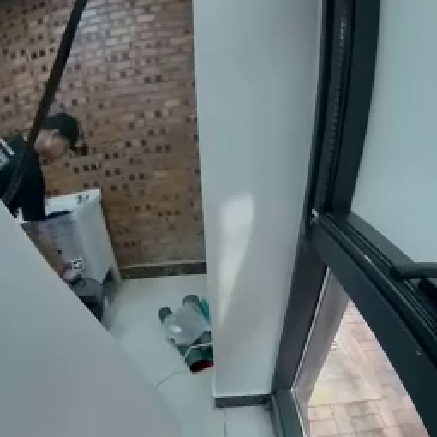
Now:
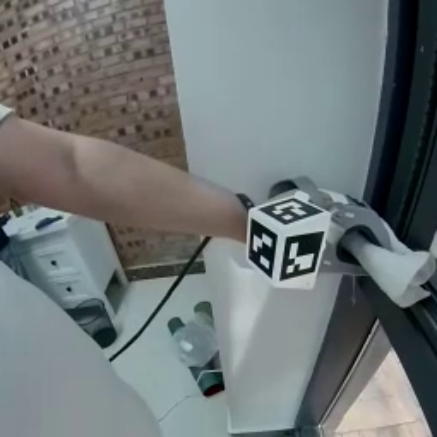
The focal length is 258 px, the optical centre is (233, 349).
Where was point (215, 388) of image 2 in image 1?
[200, 363]
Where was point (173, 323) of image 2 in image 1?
[163, 311]
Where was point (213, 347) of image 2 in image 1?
[200, 329]
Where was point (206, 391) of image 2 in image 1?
[192, 366]
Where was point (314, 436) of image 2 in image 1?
[288, 400]
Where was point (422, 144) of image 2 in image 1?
[335, 138]
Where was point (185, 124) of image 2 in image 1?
[198, 128]
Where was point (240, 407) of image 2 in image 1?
[223, 366]
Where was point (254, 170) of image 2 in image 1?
[238, 158]
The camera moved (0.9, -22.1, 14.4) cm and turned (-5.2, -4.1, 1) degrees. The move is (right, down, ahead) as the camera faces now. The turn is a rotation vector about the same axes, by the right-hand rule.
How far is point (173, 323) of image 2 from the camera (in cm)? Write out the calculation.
Same point in image 1: (163, 311)
Lens distortion: small
Without the rotation = (163, 311) rotated by (5.2, 4.1, -1) degrees = (181, 289)
Parallax in y = 289 - 323 = -34 px
Pixels from centre = 289 - 349 = -60 px
Depth = (focal length · move down - pixels from centre · move ahead) / parallax = (258 · (-22.1) - (-60) · 14.4) / (-34) = (-5701.8 - (-864)) / (-34) = -4837.8 / (-34) = 142.3 cm
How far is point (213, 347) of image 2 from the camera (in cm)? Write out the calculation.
Same point in image 1: (200, 329)
Lens distortion: small
Without the rotation = (200, 329) rotated by (5.2, 4.1, -1) degrees = (218, 306)
Parallax in y = 306 - 347 = -41 px
Pixels from centre = 306 - 349 = -43 px
Depth = (focal length · move down - pixels from centre · move ahead) / parallax = (258 · (-22.1) - (-43) · 14.4) / (-41) = (-5701.8 - (-619.2)) / (-41) = -5082.6 / (-41) = 124.0 cm
